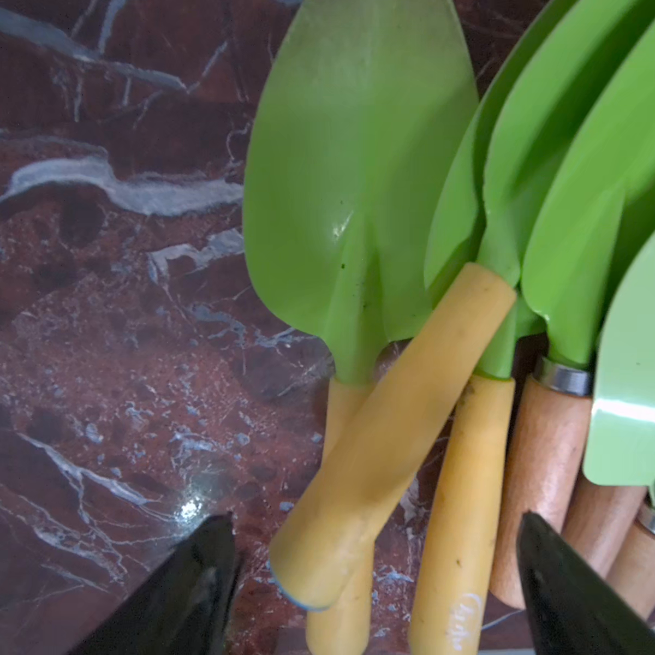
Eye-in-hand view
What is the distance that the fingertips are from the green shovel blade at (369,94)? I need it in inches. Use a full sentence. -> Measured at the fingertips, my distance to the green shovel blade at (369,94) is 4.3 inches.
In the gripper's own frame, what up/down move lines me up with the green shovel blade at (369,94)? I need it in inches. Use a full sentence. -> In the tool frame, the vertical correction needed to align with the green shovel blade at (369,94) is 3.8 inches up.
